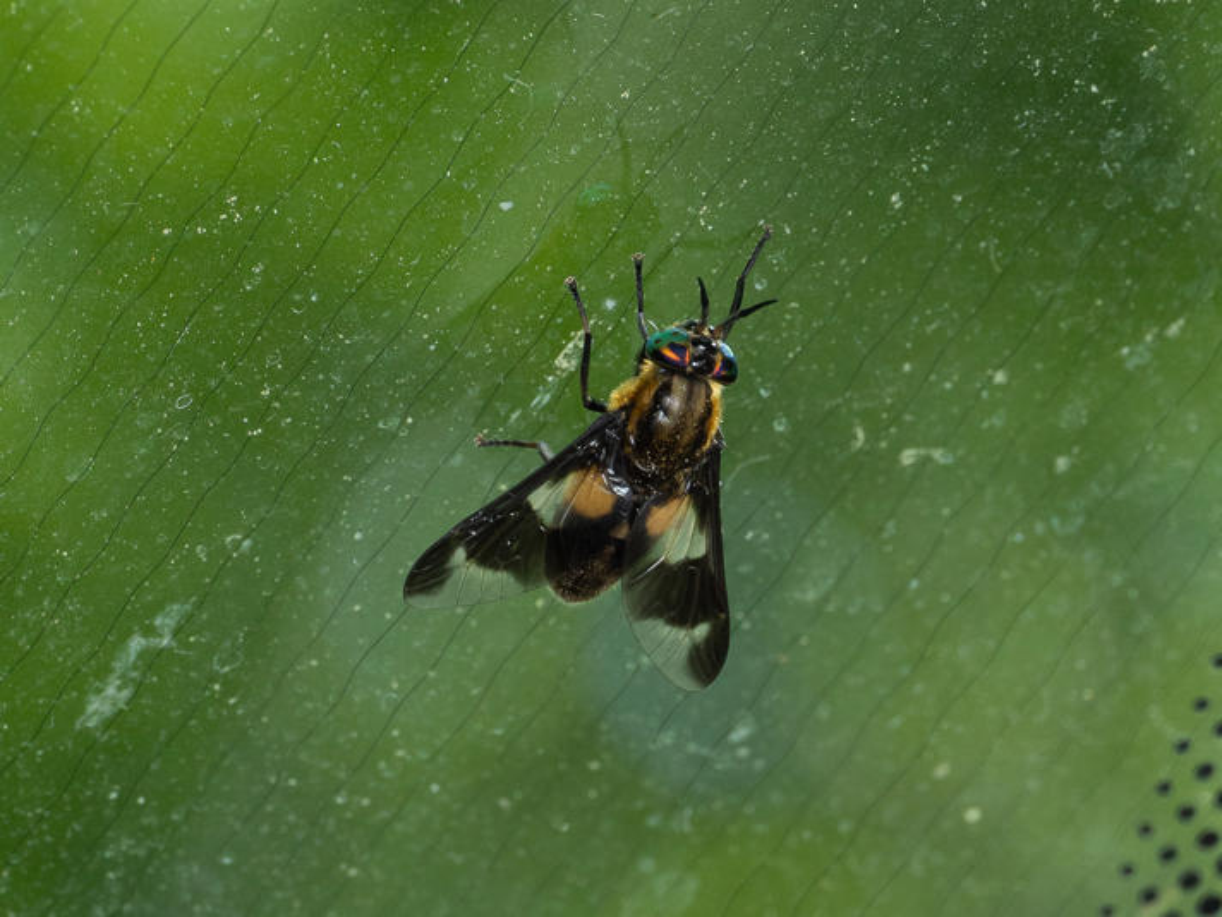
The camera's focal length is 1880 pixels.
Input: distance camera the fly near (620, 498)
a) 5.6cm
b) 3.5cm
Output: a) 5.6cm
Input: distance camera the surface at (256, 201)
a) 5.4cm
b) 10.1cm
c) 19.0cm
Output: a) 5.4cm
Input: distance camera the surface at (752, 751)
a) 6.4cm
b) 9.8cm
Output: a) 6.4cm
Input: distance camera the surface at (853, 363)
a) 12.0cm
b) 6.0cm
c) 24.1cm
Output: b) 6.0cm
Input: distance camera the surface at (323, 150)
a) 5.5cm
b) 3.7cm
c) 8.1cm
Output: a) 5.5cm
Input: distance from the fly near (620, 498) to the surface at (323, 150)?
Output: 1.3cm
